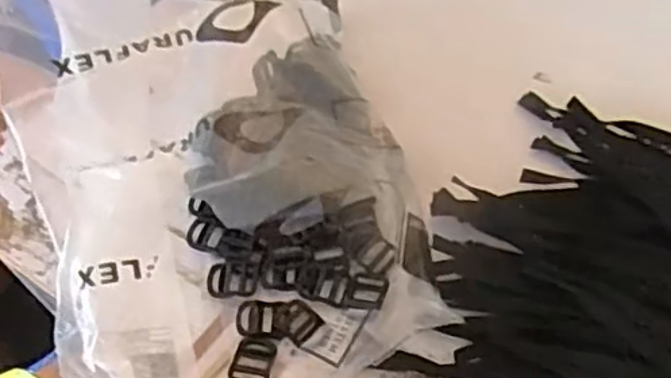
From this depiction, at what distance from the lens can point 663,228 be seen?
1.583ft

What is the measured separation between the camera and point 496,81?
2.045 feet

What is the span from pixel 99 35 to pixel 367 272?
262 mm

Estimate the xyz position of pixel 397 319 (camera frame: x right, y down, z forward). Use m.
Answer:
(0.043, 0.089, 0.504)

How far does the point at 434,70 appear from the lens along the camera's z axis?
2.080ft

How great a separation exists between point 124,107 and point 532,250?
12.65 inches

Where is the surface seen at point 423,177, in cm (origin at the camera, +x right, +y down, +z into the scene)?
(6.6, -0.7, 55.7)

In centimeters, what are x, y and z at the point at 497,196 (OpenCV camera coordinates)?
(11.7, 0.7, 53.8)

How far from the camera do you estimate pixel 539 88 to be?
614mm

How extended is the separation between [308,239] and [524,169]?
167 mm

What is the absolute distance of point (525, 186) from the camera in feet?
1.779

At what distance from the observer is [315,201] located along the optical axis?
0.461m

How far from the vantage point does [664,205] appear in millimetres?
496

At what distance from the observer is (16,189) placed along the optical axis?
61.4cm

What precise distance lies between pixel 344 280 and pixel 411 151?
0.382ft

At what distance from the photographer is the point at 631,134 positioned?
0.557 m
